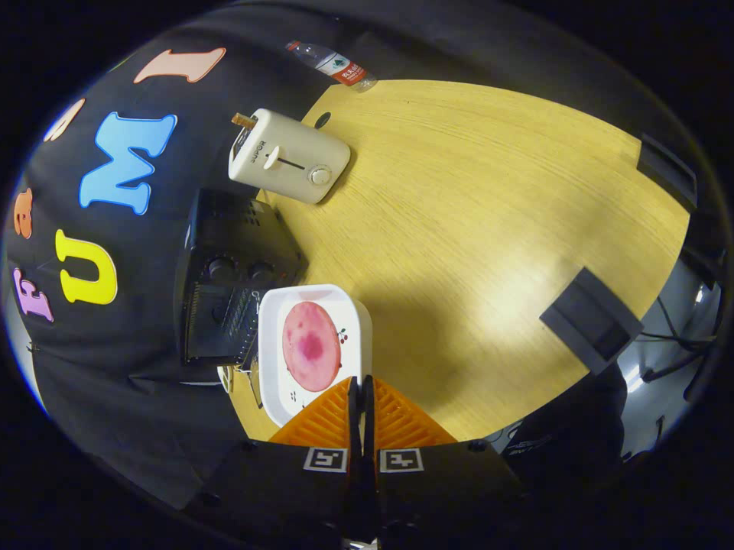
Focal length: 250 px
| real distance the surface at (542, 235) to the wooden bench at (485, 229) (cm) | 6.0 |
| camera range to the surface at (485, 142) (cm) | 22.7 |
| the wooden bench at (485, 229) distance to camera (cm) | 21.9 |
